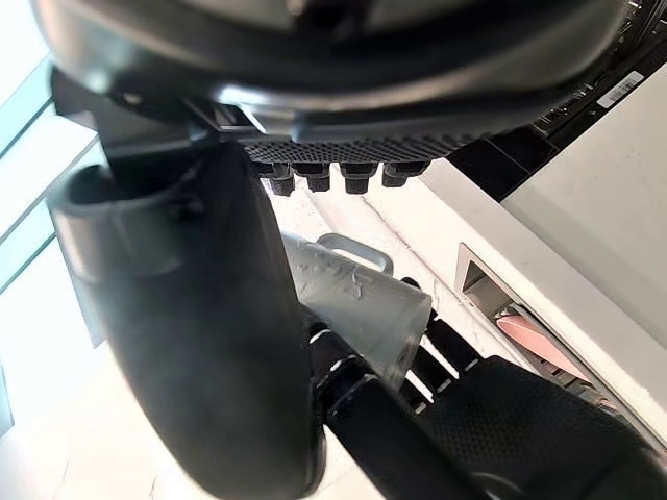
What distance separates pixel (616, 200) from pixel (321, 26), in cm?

Roughly 42.1 centimetres

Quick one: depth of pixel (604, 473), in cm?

Roughly 10.6 centimetres

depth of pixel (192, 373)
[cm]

Roughly 5.5 centimetres

